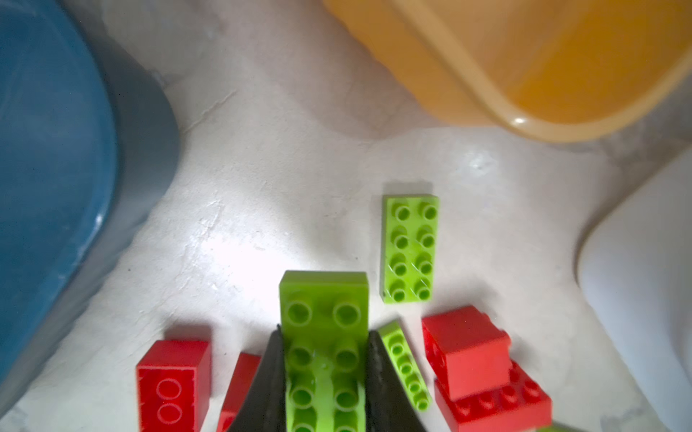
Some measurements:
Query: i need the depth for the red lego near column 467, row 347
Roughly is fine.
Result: 6 inches
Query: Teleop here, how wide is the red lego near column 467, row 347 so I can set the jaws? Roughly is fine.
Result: 2 inches
